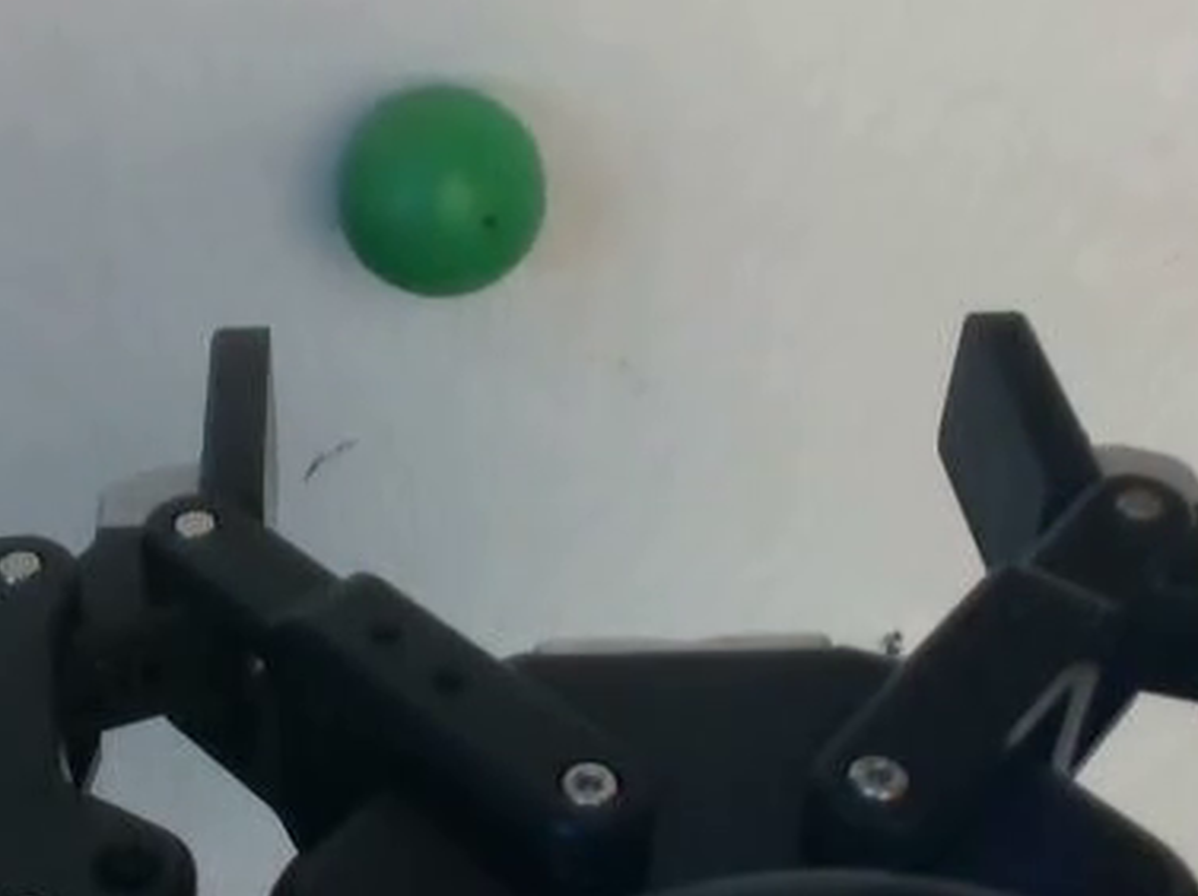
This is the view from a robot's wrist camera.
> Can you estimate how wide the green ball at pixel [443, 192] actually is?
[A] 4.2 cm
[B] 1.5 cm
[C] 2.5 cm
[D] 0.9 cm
[A]
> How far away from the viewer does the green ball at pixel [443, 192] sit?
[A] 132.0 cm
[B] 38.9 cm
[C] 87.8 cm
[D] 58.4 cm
[B]
